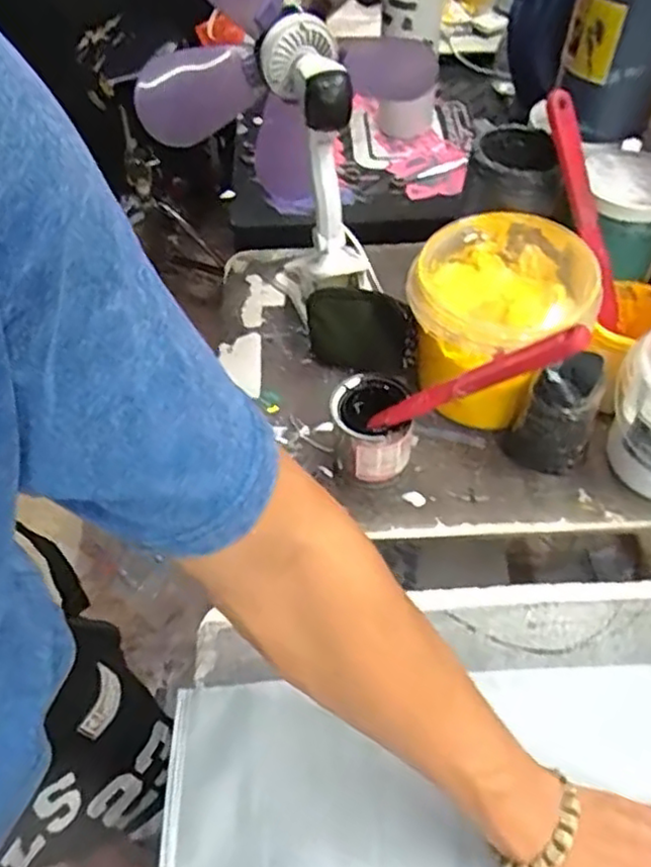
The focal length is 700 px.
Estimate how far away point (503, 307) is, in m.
0.58
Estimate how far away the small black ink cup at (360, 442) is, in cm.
62.5
